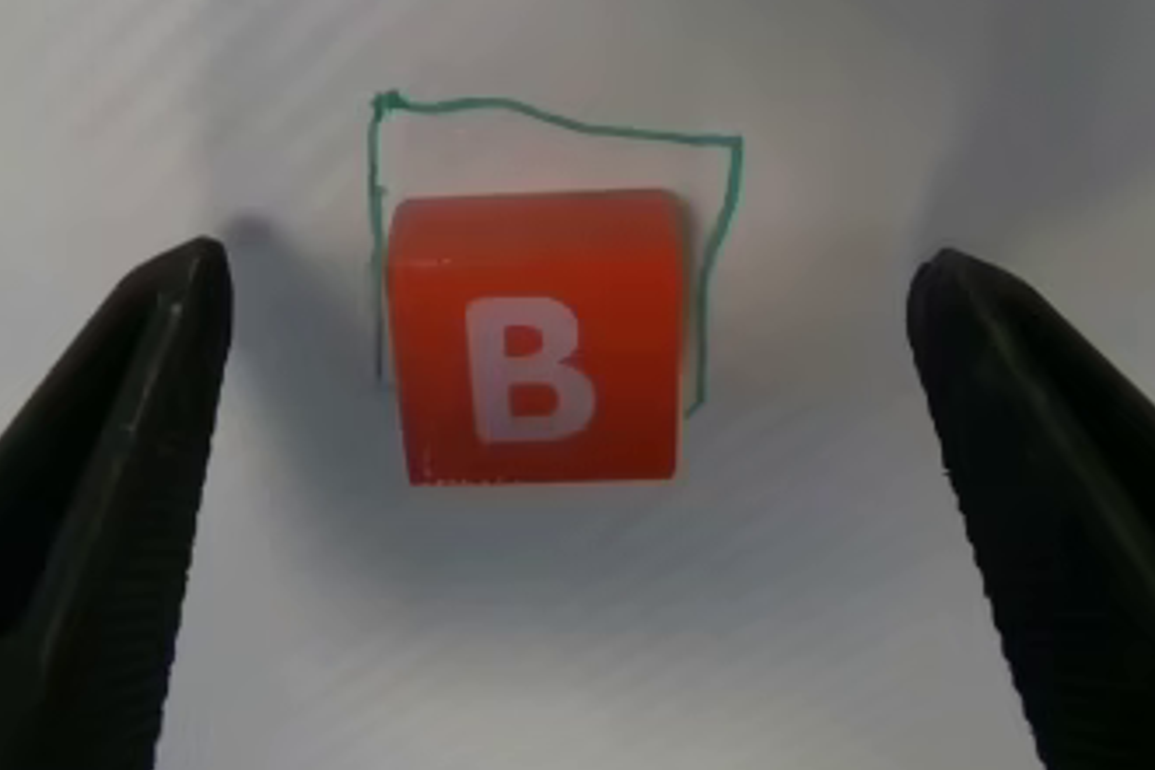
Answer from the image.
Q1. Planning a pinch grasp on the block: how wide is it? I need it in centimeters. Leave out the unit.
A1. 3.0

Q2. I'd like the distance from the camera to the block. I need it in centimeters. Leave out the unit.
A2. 11.4

